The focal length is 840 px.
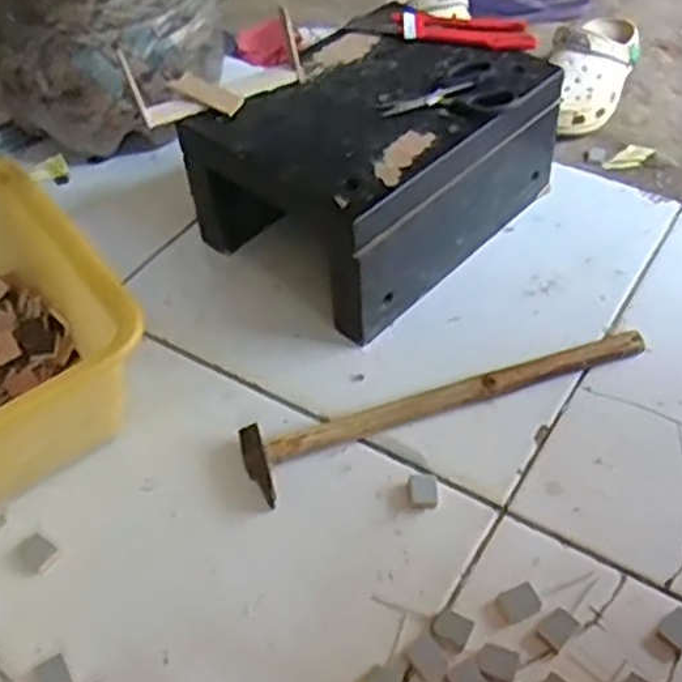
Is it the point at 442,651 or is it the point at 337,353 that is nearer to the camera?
the point at 442,651

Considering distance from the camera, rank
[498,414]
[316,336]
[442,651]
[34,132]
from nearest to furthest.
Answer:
[442,651] < [498,414] < [316,336] < [34,132]

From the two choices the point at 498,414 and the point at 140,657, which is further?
the point at 498,414

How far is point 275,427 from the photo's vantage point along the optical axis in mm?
653

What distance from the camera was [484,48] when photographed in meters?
0.752

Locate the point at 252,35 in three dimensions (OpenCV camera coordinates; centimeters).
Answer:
(-12.2, -42.4, 118.5)

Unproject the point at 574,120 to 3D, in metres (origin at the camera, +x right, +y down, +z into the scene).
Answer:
(0.284, -0.268, 1.014)

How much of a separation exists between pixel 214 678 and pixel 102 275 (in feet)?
0.918

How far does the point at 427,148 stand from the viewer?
0.664 metres

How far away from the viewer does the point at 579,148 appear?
102.3cm

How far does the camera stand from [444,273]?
2.407 ft

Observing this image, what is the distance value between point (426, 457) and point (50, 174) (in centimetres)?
49.9

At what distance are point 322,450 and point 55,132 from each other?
1.440ft

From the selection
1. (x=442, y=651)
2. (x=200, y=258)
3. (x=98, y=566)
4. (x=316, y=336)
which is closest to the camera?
(x=442, y=651)

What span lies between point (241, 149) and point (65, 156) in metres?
0.299

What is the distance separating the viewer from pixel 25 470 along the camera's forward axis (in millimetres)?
636

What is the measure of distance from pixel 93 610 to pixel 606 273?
50.0 centimetres

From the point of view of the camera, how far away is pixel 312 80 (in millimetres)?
732

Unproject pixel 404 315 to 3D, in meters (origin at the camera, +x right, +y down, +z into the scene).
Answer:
(0.055, -0.022, 0.723)

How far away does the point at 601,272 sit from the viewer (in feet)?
2.449

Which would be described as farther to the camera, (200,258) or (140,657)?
(200,258)

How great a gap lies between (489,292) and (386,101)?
0.187 m

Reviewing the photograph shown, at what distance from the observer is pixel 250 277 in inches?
30.20
